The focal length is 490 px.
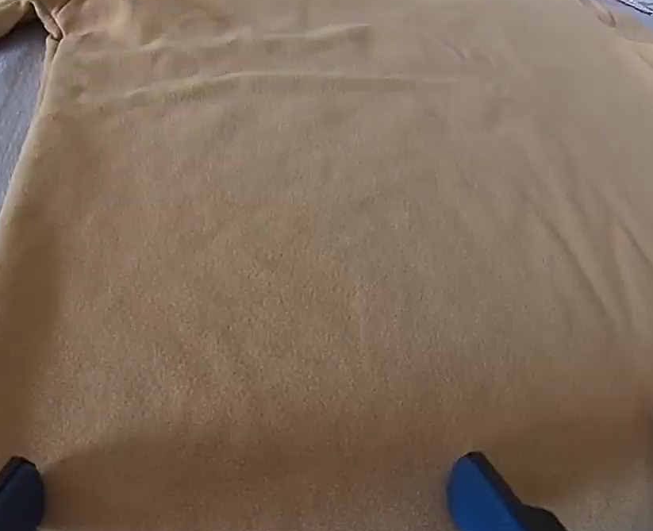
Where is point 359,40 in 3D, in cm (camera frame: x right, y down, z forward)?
(2.1, -11.9, 23.9)

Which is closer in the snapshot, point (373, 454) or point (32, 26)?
point (373, 454)

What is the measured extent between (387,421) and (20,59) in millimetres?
253

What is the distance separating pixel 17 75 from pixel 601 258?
0.28m

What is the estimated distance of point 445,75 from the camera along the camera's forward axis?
0.757 feet

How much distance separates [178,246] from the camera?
146 mm

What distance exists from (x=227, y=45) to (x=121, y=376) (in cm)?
17.1

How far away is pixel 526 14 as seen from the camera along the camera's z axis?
12.50 inches

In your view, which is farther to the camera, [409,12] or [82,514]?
[409,12]

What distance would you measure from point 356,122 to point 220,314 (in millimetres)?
103

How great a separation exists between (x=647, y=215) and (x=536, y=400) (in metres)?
0.13

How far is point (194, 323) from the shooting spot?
13.1 centimetres

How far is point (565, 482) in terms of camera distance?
11.9 centimetres

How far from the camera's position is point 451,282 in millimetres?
153

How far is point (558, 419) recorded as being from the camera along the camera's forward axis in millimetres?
130

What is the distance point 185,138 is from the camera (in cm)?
17.6

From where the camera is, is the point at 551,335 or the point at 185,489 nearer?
the point at 185,489

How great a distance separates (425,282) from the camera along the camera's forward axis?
0.496 feet

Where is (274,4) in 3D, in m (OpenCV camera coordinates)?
(-0.024, -0.153, 0.255)

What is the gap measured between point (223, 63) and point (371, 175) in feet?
0.31

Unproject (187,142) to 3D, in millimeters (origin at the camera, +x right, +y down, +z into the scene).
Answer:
(-51, -47, 175)

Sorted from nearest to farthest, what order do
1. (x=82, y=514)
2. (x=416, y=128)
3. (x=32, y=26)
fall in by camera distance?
(x=82, y=514), (x=416, y=128), (x=32, y=26)

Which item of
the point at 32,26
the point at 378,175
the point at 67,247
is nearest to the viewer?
the point at 67,247
